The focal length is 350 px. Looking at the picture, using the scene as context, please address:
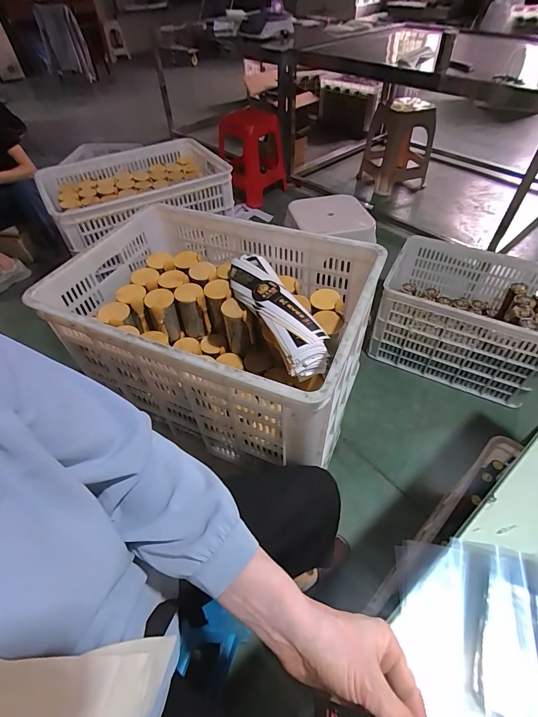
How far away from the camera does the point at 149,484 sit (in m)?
0.351

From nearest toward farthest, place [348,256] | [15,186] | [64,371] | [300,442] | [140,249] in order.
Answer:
1. [64,371]
2. [300,442]
3. [348,256]
4. [140,249]
5. [15,186]

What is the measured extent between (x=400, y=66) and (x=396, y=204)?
0.701 m

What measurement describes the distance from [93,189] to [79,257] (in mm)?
659

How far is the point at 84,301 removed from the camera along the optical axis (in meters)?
0.772

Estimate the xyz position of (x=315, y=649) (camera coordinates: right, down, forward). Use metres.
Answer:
(0.038, 0.236, 0.285)

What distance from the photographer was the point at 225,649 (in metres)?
0.747

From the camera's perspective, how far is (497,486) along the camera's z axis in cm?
50.1

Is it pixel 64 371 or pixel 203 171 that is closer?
pixel 64 371

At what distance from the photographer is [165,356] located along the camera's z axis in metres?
0.568

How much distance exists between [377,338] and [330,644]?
1163 mm

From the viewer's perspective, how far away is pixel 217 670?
78.4cm

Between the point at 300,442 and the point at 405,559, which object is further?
the point at 300,442

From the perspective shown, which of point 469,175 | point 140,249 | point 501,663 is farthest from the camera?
point 469,175

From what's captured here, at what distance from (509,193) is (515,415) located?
5.227 feet

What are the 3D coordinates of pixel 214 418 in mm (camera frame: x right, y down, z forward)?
(-106, 117, 681)

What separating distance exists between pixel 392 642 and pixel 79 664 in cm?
25.1

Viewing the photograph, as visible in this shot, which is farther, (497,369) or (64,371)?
(497,369)

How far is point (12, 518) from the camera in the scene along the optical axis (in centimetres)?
22.8

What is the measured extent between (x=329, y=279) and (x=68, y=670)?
75.6 centimetres

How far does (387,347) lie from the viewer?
134.7cm

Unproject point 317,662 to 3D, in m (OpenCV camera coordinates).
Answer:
(0.039, 0.244, 0.282)

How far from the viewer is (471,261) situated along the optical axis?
1.388 meters
